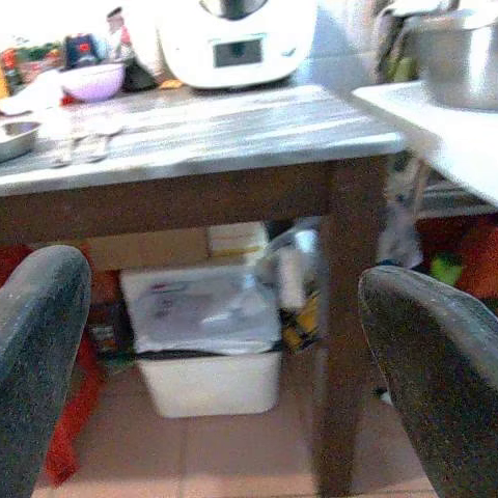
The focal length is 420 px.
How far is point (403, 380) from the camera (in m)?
0.083
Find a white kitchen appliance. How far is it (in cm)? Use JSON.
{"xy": [220, 44], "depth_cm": 78.6}
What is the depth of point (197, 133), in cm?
54.8
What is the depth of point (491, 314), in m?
0.072
